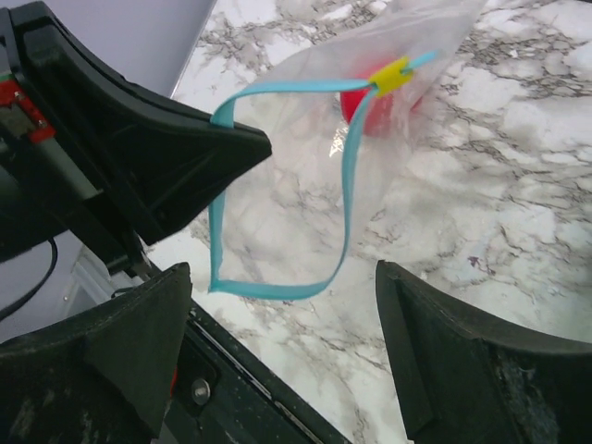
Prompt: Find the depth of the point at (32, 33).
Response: About 11.6cm.

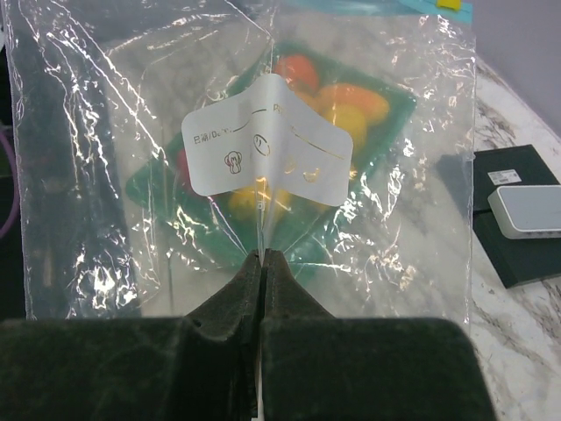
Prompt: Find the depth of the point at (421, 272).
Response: About 29.1cm.

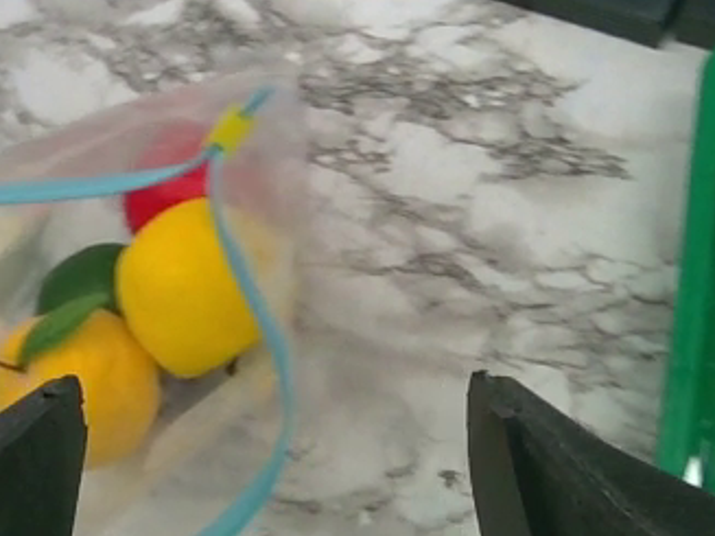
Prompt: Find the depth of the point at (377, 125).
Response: About 47.3cm.

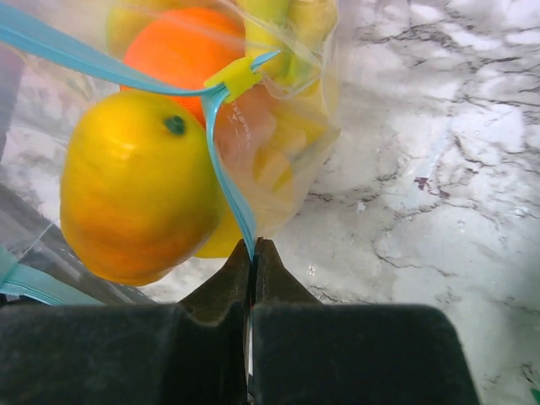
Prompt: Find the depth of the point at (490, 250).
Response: About 21.6cm.

